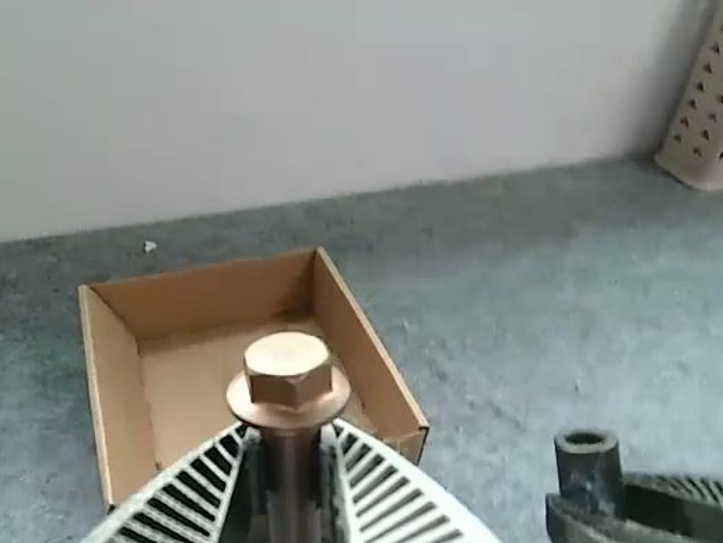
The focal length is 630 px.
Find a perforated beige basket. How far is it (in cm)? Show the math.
Location: (720, 107)
Edges: (706, 35), (706, 189)
Span in the image = 189 - 35 = 154 px
True span ≈ 13.3 cm
Depth = focal length · true span / span in the image = 630 · 13.3 / 154 = 54.4 cm
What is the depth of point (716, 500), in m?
0.187
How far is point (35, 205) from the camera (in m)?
0.464
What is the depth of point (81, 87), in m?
0.420
